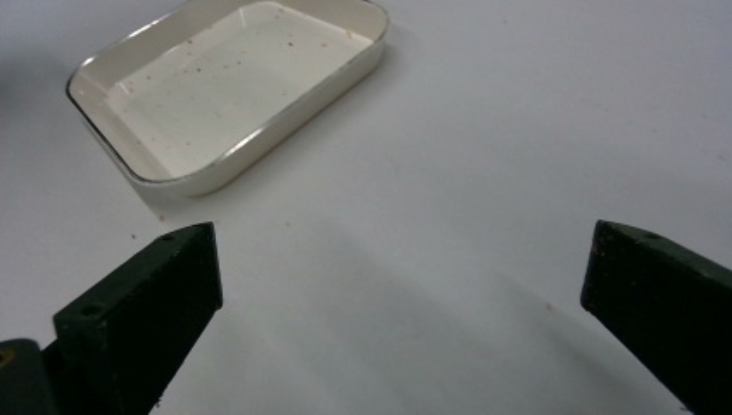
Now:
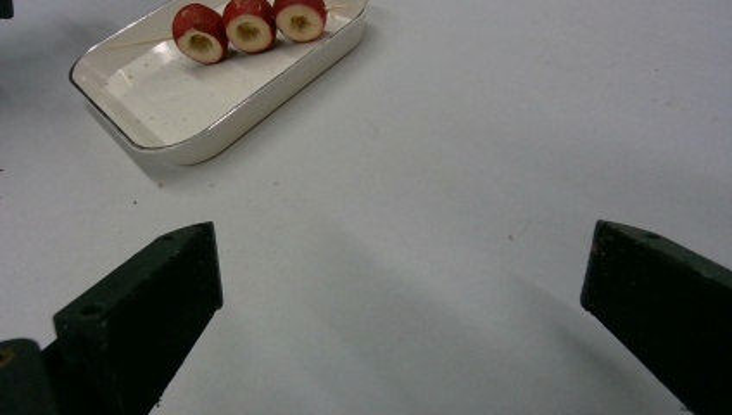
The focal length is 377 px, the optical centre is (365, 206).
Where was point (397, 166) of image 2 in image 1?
[422, 213]
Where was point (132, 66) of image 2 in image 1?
[133, 78]
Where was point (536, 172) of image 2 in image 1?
[576, 229]
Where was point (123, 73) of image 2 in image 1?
[123, 86]
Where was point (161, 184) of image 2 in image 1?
[162, 216]
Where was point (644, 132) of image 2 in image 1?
[696, 188]
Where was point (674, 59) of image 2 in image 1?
[725, 104]
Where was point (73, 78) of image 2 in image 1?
[70, 92]
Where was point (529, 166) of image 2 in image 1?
[568, 222]
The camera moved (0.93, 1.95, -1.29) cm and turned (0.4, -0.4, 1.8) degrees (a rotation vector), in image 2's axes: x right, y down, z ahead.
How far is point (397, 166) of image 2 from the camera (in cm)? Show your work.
Match in image 1: (422, 213)
Lens distortion: small
With the camera's turn undone = (422, 213) rotated by (-0.4, 0.4, -1.8) degrees = (425, 214)
Disparity in y = 214 − 166 = 48 px
Pixels from centre = 214 − 206 = 8 px
Depth = (focal length × move down − pixels from centre × move ahead) / disparity = (377 × 1.95 − 8 × (-1.29)) / 48 = (735.15 − (-10.32)) / 48 = 745.47 / 48 = 15.5 cm
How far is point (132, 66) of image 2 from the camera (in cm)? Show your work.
Match in image 1: (133, 78)
Lens distortion: small
With the camera's turn undone = (133, 78) rotated by (-0.4, 0.4, -1.8) degrees = (133, 89)
Disparity in y = 89 − 66 = 23 px
Pixels from centre = 89 − 206 = -117 px
Depth = (focal length × move down − pixels from centre × move ahead) / disparity = (377 × 1.95 − (-117) × (-1.29)) / 23 = (735.15 − 150.93) / 23 = 584.22 / 23 = 25.4 cm
